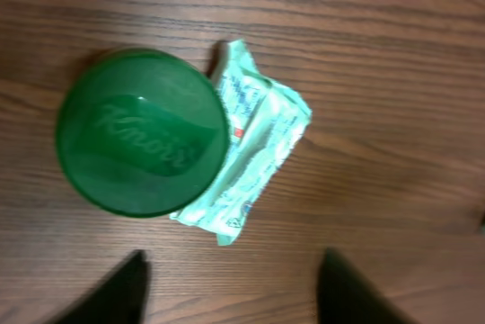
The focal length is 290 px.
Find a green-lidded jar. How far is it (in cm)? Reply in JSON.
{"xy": [143, 124], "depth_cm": 10.8}
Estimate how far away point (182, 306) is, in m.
0.259
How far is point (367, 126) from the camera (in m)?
0.244
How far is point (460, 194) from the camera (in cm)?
31.3
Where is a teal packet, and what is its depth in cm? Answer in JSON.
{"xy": [268, 112], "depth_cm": 17.7}
